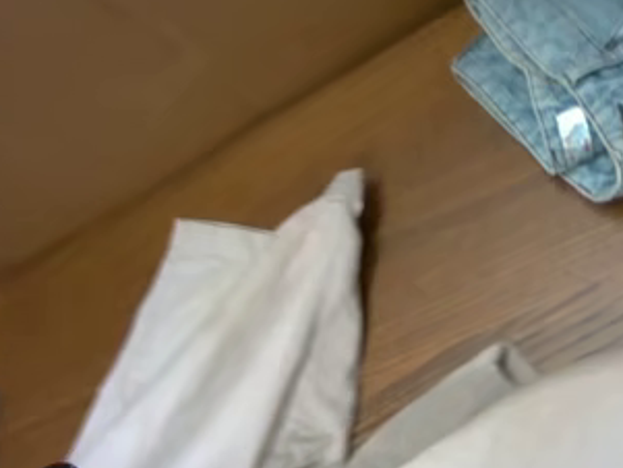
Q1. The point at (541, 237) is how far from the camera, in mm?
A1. Roughly 451 mm.

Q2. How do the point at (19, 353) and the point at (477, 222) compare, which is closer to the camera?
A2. The point at (477, 222).

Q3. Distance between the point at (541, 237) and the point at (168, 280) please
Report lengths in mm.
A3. Roughly 332 mm.

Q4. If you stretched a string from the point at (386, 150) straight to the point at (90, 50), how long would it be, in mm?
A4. Roughly 223 mm.

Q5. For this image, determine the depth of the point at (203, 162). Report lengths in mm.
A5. Roughly 640 mm.

